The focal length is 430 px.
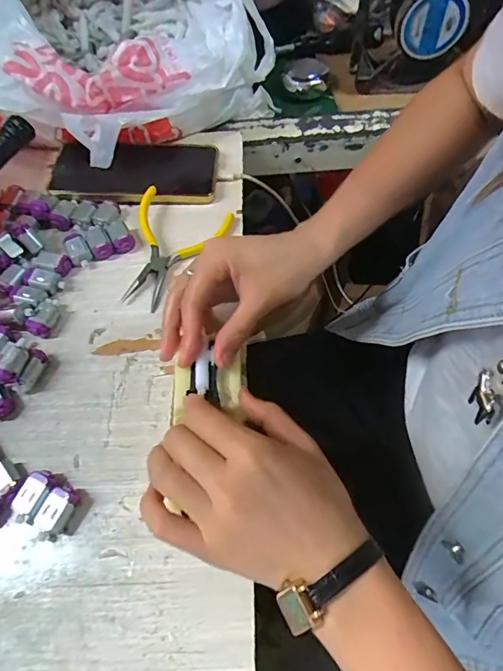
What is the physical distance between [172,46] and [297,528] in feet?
1.396

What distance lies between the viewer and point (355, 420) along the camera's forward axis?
436 mm

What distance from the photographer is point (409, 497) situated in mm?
425

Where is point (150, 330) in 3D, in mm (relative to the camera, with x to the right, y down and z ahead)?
(-83, -4, 359)

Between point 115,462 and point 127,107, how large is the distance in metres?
0.336

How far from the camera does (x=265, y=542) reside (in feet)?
0.739

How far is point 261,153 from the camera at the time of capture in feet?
1.667

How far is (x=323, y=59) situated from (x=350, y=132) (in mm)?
142

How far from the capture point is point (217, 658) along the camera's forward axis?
0.819ft

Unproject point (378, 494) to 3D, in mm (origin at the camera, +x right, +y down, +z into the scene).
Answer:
(126, 157, 431)

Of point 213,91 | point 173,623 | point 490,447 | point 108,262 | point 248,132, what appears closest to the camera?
point 490,447

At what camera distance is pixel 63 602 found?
266 millimetres

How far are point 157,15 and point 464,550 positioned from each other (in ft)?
2.059

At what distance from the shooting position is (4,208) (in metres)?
0.429

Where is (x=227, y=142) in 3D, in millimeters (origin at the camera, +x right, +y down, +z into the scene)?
(-27, -211, 475)

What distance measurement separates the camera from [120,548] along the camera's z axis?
27.9 centimetres

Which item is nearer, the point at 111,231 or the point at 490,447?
the point at 490,447

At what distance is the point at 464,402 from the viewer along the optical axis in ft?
0.916

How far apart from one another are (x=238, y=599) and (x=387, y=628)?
0.300 feet

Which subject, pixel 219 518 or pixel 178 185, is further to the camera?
pixel 178 185

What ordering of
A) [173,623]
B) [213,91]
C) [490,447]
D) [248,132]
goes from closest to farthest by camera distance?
[490,447] → [173,623] → [213,91] → [248,132]

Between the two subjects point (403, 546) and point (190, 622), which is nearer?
point (190, 622)

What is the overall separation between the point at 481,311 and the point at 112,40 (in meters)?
0.563
